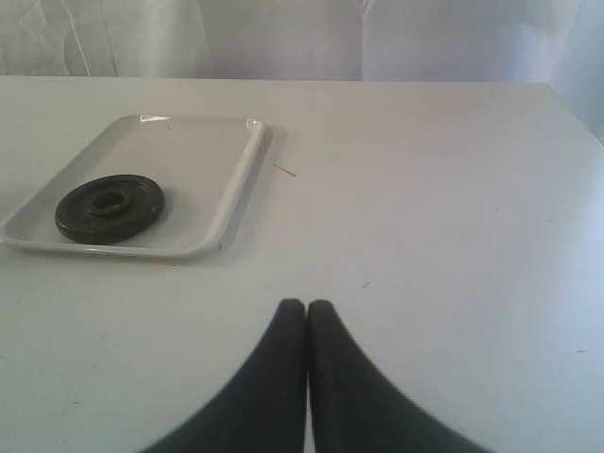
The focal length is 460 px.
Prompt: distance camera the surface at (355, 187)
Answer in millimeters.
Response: Roughly 436 mm

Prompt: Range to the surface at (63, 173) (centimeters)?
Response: Roughly 46 cm

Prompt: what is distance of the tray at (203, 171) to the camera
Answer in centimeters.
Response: Roughly 46 cm

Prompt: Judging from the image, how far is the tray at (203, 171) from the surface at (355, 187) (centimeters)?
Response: Roughly 15 cm

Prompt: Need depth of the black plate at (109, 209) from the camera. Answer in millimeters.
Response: Roughly 388 mm

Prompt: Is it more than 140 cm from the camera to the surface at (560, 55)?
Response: Nope

